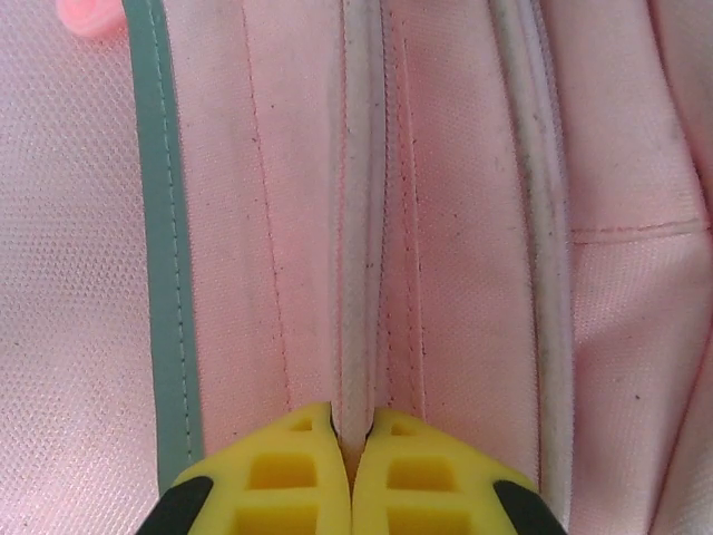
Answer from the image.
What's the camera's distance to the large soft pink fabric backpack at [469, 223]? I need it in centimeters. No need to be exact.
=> 9
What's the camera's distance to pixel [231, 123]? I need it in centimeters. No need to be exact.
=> 9
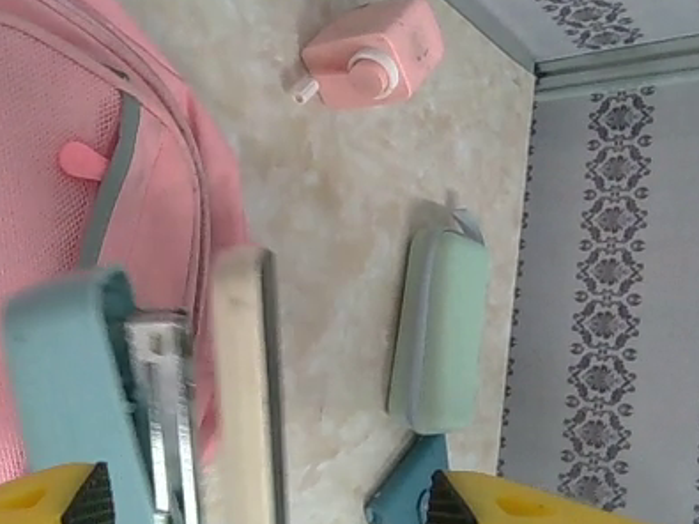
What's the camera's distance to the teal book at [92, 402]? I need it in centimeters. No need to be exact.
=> 17
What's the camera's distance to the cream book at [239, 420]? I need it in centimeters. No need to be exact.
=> 16
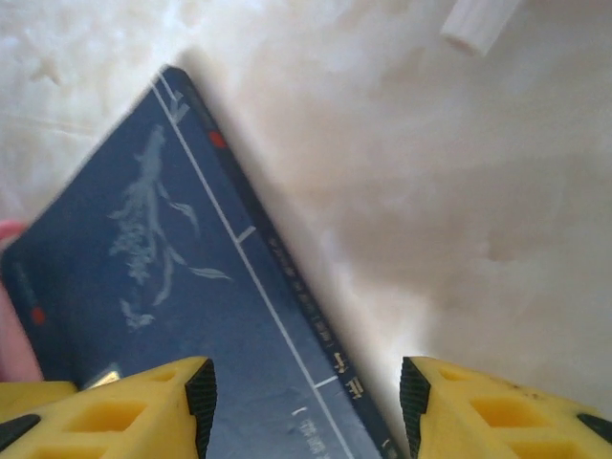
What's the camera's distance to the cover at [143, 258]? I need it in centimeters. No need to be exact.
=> 14
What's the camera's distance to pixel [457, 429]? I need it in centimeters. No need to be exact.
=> 6
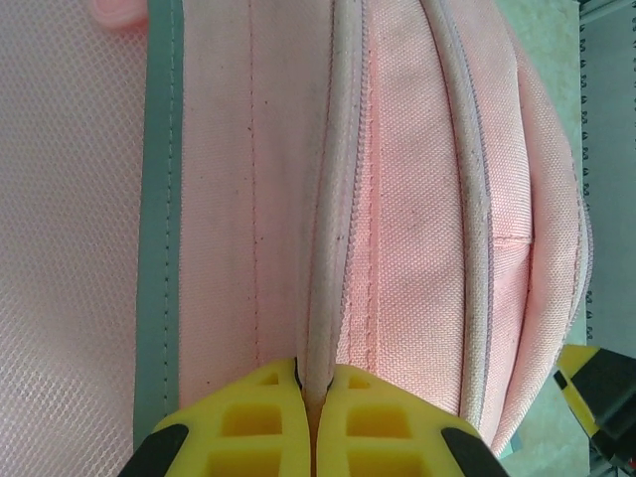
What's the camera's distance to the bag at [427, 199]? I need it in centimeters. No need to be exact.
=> 10
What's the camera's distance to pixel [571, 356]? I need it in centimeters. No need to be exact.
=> 33
